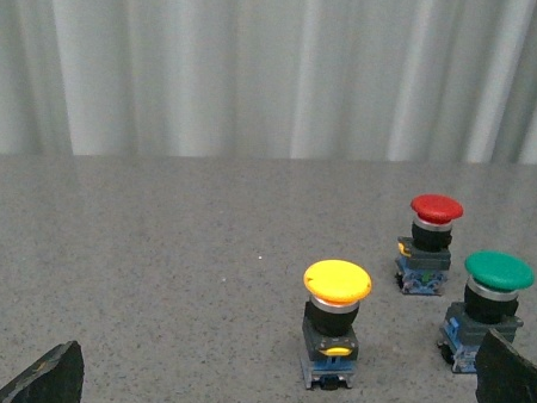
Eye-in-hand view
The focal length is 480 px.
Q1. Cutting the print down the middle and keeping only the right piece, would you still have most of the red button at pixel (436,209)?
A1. yes

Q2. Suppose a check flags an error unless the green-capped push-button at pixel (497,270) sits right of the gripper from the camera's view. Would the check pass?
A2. yes

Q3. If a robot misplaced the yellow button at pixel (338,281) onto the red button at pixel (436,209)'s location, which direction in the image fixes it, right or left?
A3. left

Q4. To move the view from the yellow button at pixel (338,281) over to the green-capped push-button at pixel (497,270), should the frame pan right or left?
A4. right

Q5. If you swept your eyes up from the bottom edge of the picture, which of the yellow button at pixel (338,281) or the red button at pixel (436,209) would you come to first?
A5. the yellow button

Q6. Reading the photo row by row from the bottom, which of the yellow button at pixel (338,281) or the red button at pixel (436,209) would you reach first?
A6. the yellow button

